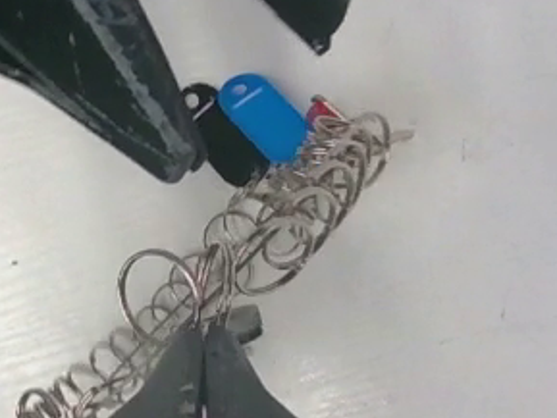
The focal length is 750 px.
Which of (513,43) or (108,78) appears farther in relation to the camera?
(513,43)

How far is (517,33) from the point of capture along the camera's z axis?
314mm

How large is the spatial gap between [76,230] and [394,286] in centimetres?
13.2

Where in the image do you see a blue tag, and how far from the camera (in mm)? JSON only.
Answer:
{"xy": [261, 114], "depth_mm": 299}

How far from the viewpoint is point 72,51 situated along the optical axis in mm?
110

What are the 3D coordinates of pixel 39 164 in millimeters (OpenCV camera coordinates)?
(-98, -18, 304)

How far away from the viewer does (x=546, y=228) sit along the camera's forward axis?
1.024 feet

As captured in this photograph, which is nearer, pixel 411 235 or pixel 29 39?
pixel 29 39

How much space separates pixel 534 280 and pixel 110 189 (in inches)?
6.91

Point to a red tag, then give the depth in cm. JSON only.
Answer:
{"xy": [318, 108], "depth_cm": 30.5}

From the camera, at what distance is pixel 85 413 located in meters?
0.299

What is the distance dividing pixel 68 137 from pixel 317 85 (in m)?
0.103

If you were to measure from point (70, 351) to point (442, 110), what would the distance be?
18.0 centimetres

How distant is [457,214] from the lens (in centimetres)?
31.1

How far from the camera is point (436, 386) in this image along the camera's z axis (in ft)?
1.010

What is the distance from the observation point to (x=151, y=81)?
107 mm

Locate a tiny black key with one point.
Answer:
(243, 322)

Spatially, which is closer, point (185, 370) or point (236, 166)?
point (185, 370)

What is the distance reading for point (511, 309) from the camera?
31.0 centimetres

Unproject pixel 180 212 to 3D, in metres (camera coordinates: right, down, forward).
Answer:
(-0.040, 0.002, 0.306)
